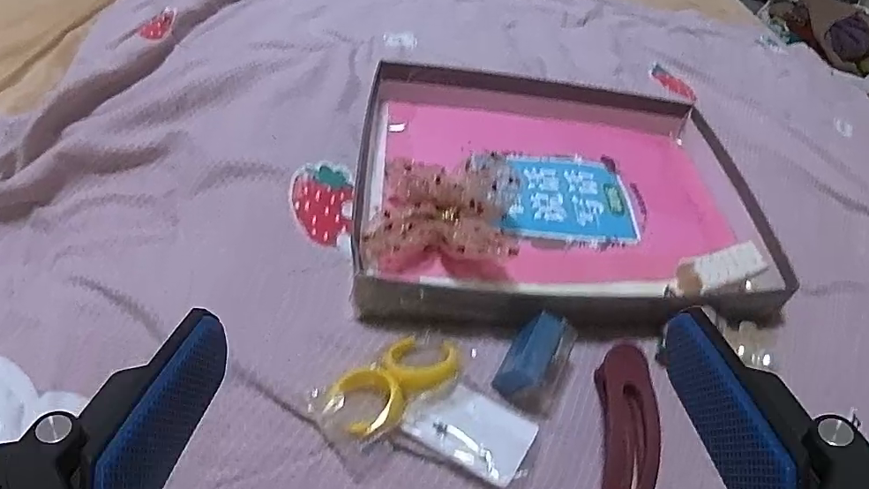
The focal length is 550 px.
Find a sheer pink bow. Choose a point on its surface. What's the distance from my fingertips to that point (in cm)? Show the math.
Where the fingertips would meet: at (441, 310), depth ≈ 13.1 cm
Sheer pink bow: at (440, 213), depth ≈ 34.5 cm
Forward = object depth - fingertip depth = 34.5 - 13.1 = 21.4 cm
Right of the fingertips ≈ -0.1 cm
Down from the fingertips ≈ -0.6 cm
Distance = sqrt(forward^2 + right^2 + down^2) = sqrt(21.4^2 + (-0.1)^2 + (-0.6)^2) = 21.4 cm
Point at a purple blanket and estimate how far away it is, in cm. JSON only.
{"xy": [126, 205], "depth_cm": 32.5}
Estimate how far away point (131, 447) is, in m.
0.064
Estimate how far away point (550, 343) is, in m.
0.270
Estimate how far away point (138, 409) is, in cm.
7.1
